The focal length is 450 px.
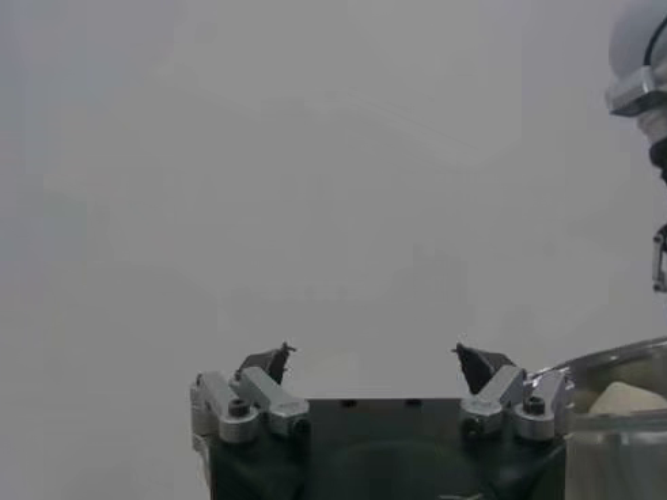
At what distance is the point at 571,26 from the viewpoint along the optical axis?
2.455 feet

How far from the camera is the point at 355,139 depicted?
0.702 metres

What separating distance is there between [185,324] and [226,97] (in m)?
0.348

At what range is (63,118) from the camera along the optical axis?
0.677 m

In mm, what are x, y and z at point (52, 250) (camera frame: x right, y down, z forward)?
(-404, 1, 653)

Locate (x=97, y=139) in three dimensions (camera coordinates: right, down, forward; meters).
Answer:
(-0.352, -0.165, 0.676)

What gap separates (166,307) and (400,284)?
0.345 meters

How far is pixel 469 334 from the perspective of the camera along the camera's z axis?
2.196ft

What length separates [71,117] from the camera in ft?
2.224

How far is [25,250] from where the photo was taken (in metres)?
0.650

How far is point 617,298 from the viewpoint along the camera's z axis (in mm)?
682

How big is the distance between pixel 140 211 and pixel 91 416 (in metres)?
0.297

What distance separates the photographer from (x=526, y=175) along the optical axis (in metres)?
0.708

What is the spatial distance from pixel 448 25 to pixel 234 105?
0.380 metres

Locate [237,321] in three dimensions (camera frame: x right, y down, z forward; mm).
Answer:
(-140, 104, 658)

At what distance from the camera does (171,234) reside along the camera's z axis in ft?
2.188

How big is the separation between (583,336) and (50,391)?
78.4cm

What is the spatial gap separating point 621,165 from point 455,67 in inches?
12.52
